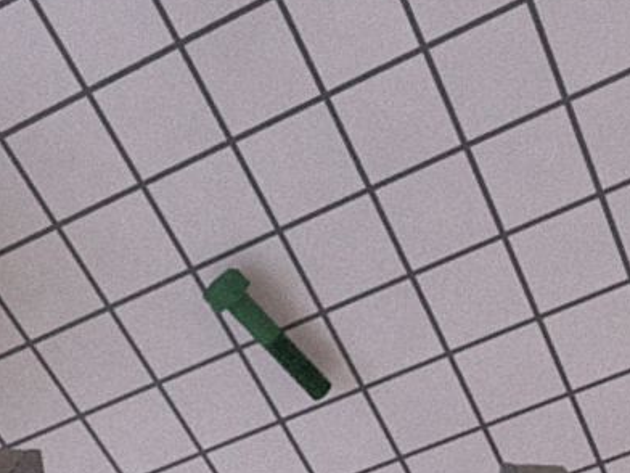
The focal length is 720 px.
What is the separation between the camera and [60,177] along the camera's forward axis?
0.431ft

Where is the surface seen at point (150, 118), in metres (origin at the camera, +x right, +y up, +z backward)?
(-0.029, 0.021, -0.127)

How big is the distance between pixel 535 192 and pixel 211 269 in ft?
0.202

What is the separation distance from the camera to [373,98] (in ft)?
0.407

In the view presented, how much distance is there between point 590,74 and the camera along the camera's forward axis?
4.76 inches

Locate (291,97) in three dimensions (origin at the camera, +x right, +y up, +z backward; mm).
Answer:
(-4, 24, -125)

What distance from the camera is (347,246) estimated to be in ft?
0.438

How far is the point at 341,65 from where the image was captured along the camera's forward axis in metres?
0.122

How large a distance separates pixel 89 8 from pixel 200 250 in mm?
46

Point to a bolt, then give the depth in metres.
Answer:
(264, 330), 0.133 metres

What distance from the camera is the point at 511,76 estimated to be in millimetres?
122

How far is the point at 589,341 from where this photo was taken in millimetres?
138

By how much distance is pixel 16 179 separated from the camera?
0.432 feet
